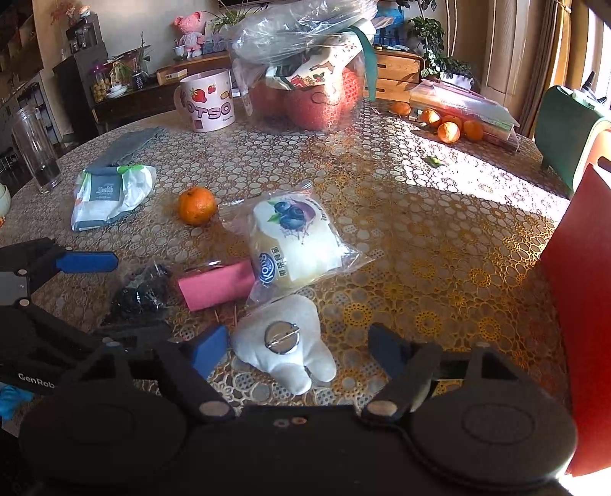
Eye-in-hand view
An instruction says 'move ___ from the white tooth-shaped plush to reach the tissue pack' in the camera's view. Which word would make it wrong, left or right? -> right
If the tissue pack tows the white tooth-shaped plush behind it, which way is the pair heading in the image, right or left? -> left
